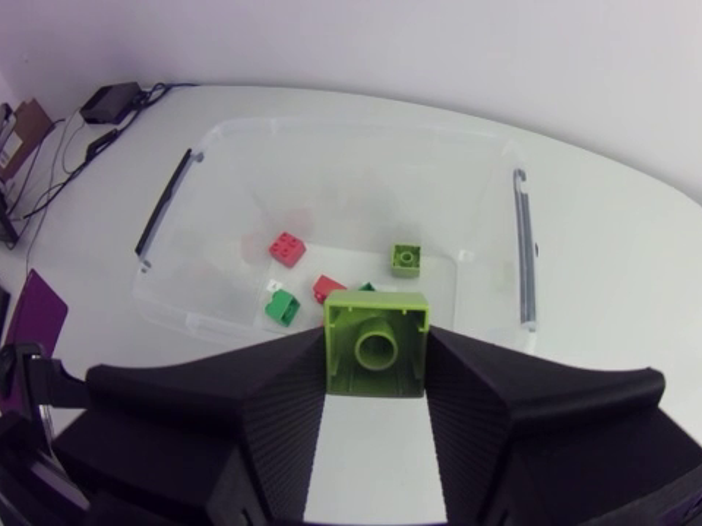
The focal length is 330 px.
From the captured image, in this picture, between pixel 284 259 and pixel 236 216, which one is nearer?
pixel 236 216

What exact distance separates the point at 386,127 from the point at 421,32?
29.0 cm

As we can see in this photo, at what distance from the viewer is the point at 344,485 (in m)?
0.286

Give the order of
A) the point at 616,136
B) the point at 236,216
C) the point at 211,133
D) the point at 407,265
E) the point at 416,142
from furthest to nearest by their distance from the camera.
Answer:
the point at 616,136 > the point at 407,265 > the point at 236,216 > the point at 211,133 > the point at 416,142

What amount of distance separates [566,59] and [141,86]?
1.030 metres

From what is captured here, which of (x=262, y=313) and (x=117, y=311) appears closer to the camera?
(x=262, y=313)

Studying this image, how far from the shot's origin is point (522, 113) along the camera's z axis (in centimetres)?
45.3

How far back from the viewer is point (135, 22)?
50.6 cm

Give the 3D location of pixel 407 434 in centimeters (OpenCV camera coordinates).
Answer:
(5.4, 17.5, 30.3)

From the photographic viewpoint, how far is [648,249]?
13.42 inches

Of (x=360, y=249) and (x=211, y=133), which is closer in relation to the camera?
(x=211, y=133)

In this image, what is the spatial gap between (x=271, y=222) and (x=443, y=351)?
13.49 inches

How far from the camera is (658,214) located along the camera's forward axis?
0.360 m

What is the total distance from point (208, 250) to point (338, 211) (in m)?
0.140

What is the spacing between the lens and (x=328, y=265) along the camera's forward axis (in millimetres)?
400

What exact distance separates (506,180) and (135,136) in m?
0.761

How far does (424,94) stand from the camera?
50.4cm

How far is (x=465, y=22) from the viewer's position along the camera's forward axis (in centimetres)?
35.8

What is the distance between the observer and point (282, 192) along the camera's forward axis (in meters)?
0.340

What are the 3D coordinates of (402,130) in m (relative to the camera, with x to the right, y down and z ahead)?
(0.040, -0.105, 0.247)

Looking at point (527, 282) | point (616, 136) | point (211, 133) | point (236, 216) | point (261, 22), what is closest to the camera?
point (527, 282)

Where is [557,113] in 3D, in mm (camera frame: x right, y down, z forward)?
(329, -240, 419)

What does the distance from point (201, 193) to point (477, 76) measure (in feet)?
1.410
